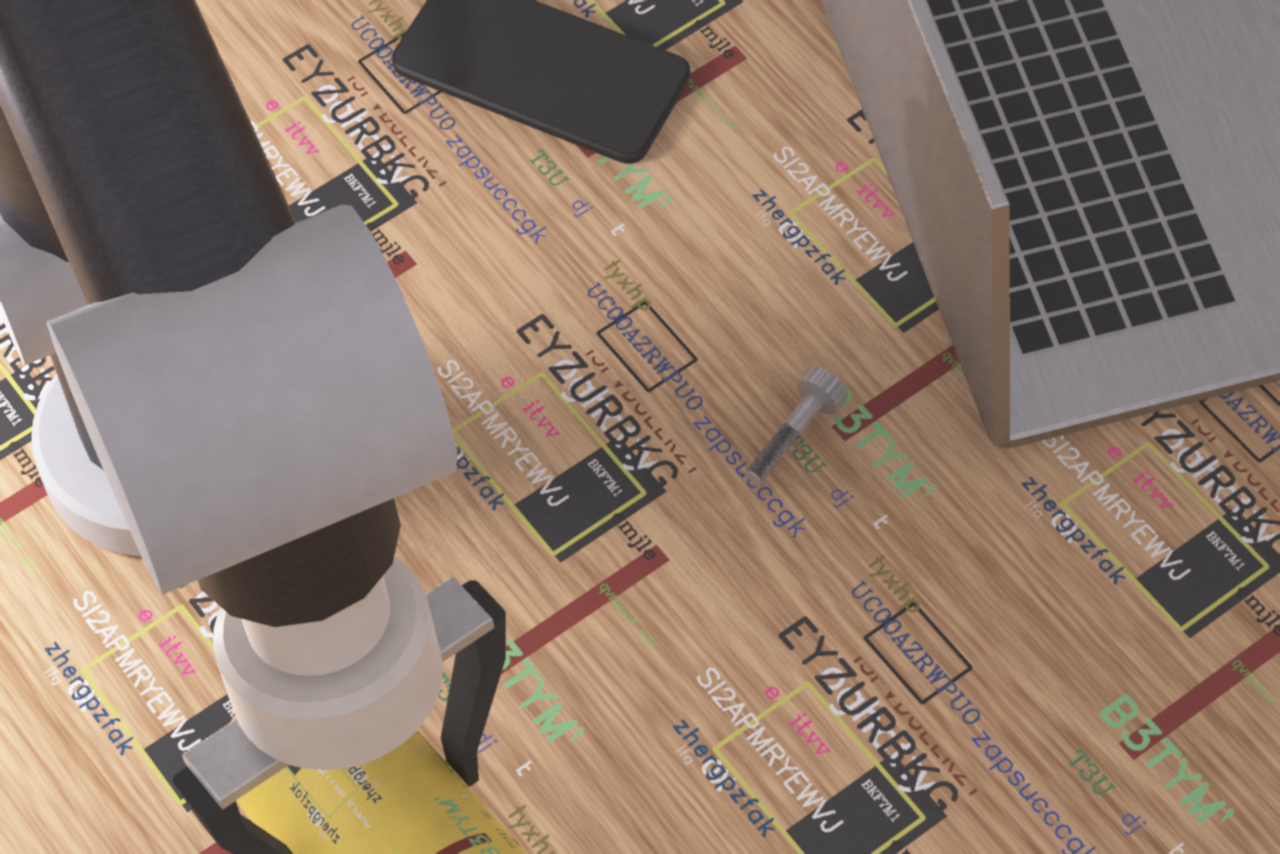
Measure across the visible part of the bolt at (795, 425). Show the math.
Real size ≈ 6.7 cm
Endpoints: (753, 482), (833, 375)
Size in pixels = sqrt((833 - 753)^2 + (482 - 375)^2) = 134 px
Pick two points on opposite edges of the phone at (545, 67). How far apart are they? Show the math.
Real size ≈ 14.8 cm
Endpoints: (416, 17), (668, 116)
Size in pixels = sqrt((668 - 416)^2 + (116 - 17)^2) = 271 px
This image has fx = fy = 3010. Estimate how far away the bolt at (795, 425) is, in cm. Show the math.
Depth = focal length * real size / size in pixels = 3010 * 6.7 / 134 = 150.5 cm
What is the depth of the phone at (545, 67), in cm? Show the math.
Depth = focal length * real size / size in pixels = 3010 * 14.8 / 271 = 164.4 cm
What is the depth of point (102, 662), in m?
1.42
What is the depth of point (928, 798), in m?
1.38
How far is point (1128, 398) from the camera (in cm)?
146.5
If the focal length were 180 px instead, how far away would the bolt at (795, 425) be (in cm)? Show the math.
Depth = focal length * real size / size in pixels = 180 * 6.7 / 134 = 9.0 cm
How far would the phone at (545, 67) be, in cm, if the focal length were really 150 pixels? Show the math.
Depth = focal length * real size / size in pixels = 150 * 14.8 / 271 = 8.2 cm
